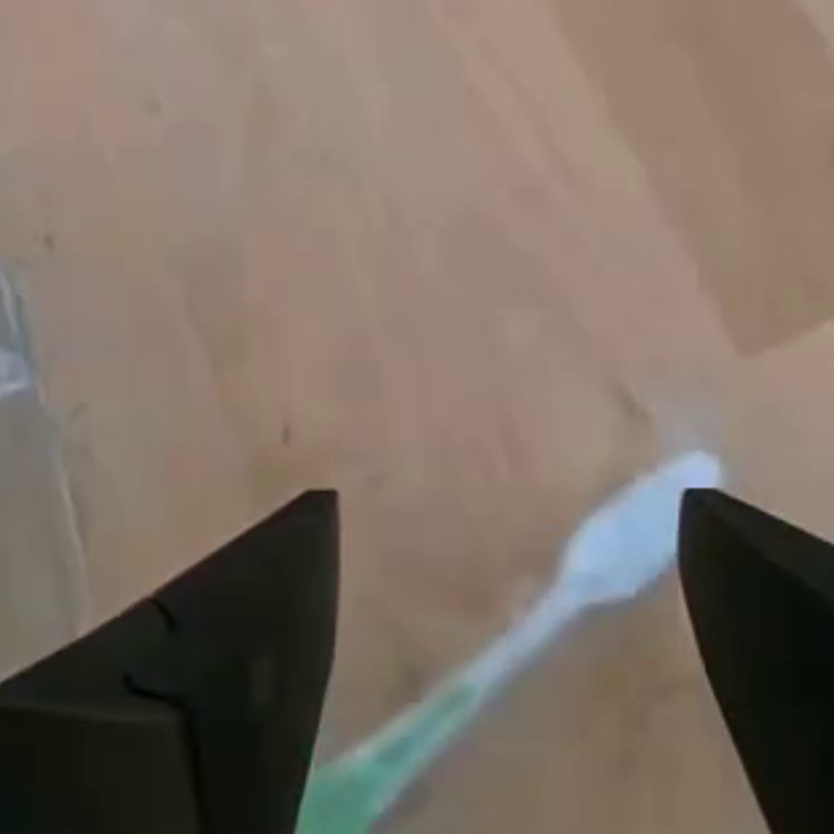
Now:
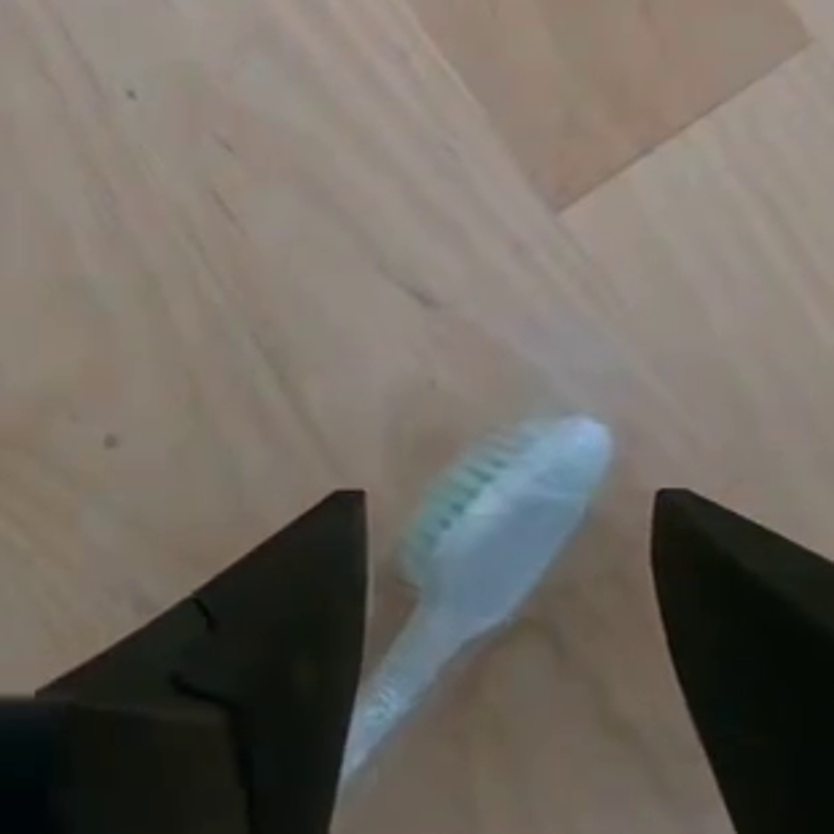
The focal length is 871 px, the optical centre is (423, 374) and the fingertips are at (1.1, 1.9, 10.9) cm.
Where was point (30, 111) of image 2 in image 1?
[345, 225]
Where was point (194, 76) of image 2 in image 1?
[472, 215]
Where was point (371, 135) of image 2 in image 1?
[604, 276]
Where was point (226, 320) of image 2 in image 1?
[474, 400]
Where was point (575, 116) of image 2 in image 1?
[769, 287]
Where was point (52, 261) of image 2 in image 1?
[348, 339]
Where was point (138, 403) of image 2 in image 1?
[400, 452]
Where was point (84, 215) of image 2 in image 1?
[375, 307]
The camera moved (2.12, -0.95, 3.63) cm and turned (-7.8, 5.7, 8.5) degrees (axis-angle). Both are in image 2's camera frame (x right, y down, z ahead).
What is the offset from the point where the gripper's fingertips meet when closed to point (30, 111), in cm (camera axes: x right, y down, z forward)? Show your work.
Same point in image 1: (345, 225)
Lens distortion: small
Corrected for the turn = (345, 225) rotated by (7.8, -5.7, -8.5) degrees = (221, 117)
Shift in x = 221 - 30 = 191 px
Pixels from centre = 221 - 423 = -202 px
Depth = (focal length * move right - pixels from centre * move ahead) / shift = (871 * 2.12 - (-202) * 3.63) / 191 = (1846.52 - (-733.26)) / 191 = 2579.78 / 191 = 13.5 cm
Right of the camera = (x - centre x) * depth / focal length = (30 - 423) * 13.5 / 871 = -6.1 cm
Down from the camera = (y - centre y) * depth / focal length = (111 - 374) * 13.5 / 871 = -4.1 cm
From the fingertips = (right, down, depth) - fingertips = (-6.1, -4.1, 13.5) - (1.1, 1.9, 10.9) = (-7.2, -6.0, 2.6) cm
Is that point where the fingertips would close? no
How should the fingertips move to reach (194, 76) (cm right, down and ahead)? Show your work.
Same point in image 1: (472, 215)
Lens distortion: small
Corrected for the turn = (472, 215) rotated by (7.8, -5.7, -8.5) degrees = (352, 89)
Shift in x = 352 - 194 = 158 px
Pixels from centre = 352 - 423 = -71 px
Depth = (focal length * move right - pixels from centre * move ahead) / shift = (871 * 2.12 - (-71) * 3.63) / 158 = (1846.52 - (-257.73)) / 158 = 2104.25 / 158 = 13.3 cm
Right of the camera = (x - centre x) * depth / focal length = (194 - 423) * 13.3 / 871 = -3.5 cm
Down from the camera = (y - centre y) * depth / focal length = (76 - 374) * 13.3 / 871 = -4.6 cm
From the fingertips = (right, down, depth) - fingertips = (-3.5, -4.6, 13.3) - (1.1, 1.9, 10.9) = (-4.6, -6.5, 2.4) cm
Is that point where the fingertips would close? no
